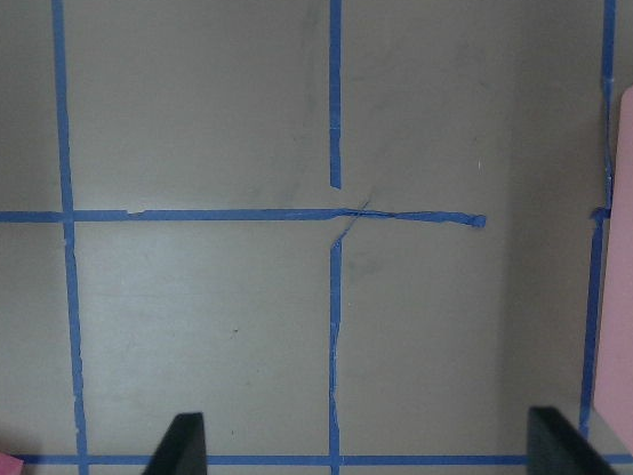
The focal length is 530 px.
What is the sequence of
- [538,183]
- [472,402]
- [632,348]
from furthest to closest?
[472,402] → [538,183] → [632,348]

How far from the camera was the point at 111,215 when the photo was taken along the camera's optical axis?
0.49 meters

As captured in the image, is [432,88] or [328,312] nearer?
[432,88]

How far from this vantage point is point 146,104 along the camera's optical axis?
1.554 feet

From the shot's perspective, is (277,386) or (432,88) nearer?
(432,88)

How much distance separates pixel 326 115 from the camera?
1.546 ft

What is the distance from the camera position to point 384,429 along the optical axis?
51.5cm

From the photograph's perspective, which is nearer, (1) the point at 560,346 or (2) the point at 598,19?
(2) the point at 598,19

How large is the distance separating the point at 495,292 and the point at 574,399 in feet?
0.43

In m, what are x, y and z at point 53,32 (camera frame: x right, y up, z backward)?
(-0.233, 0.181, -0.466)

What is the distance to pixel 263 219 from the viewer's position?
19.18 inches

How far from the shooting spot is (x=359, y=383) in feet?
1.67

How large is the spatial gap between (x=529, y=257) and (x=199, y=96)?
335 millimetres

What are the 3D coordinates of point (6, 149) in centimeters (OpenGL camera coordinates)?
(-28.2, 8.1, -48.2)

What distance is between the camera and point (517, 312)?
493 mm

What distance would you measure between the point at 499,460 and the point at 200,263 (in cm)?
34.7

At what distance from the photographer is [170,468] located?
0.12 m

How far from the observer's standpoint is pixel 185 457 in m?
0.13

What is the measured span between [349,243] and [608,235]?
23.9 centimetres

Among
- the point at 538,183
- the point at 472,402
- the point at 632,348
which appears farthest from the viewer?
the point at 472,402

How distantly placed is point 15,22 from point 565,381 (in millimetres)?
602

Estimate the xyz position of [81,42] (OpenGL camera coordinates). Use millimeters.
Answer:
(-208, 172, -467)

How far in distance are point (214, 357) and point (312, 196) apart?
0.593 feet
